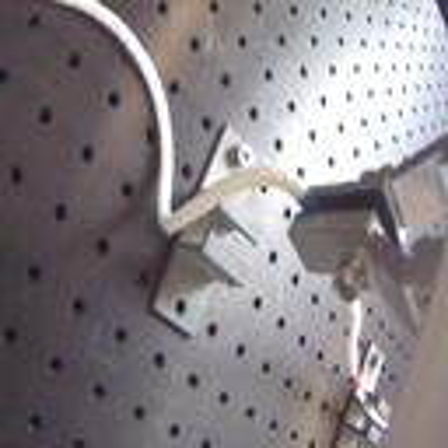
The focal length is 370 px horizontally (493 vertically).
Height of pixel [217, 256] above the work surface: 0.028 m
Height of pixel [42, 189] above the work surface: 0.000 m
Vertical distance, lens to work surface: 0.170 m
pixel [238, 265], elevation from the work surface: 0.028 m
